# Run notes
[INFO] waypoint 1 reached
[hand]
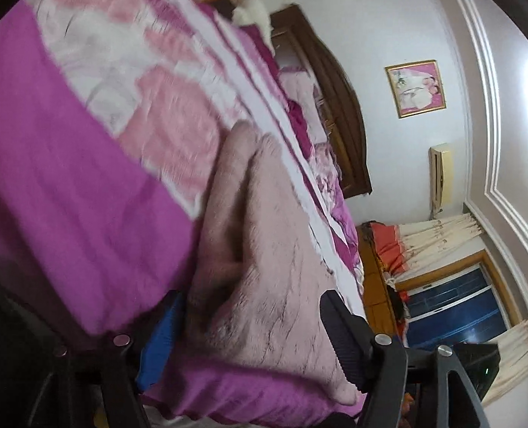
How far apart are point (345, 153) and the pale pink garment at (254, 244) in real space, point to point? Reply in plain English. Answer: Point (345, 153) and the pale pink garment at (254, 244) sit about 2305 mm from each other.
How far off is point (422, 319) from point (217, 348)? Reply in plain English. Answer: The real-world distance between point (217, 348) and point (422, 319) is approximately 2872 mm.
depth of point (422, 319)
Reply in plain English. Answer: From the lens, point (422, 319) is about 2001 mm away.
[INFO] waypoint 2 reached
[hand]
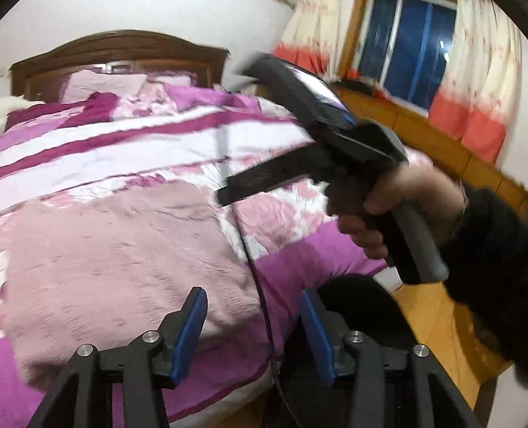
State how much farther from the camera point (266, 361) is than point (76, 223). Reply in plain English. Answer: The additional distance from the camera to point (266, 361), beyond point (76, 223), is 35 mm.
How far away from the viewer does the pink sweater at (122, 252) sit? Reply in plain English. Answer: The pink sweater at (122, 252) appears at a camera distance of 193 mm.
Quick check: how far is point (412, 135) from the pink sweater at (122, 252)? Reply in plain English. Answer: Point (412, 135) and the pink sweater at (122, 252) are 1848 mm apart.
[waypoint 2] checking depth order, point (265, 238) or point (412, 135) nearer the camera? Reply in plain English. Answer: Of point (265, 238) and point (412, 135), nearest the camera position is point (265, 238).
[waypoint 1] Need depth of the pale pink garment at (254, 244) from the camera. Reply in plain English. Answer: By my estimate, the pale pink garment at (254, 244) is 121 mm from the camera.
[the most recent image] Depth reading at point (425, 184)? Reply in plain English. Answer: The camera's distance to point (425, 184) comes out to 138 mm.
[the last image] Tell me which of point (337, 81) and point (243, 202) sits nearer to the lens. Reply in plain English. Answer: Weighing point (337, 81) against point (243, 202) for camera distance, the nearer is point (243, 202).
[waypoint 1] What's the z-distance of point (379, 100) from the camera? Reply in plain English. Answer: Point (379, 100) is at a depth of 1885 mm.
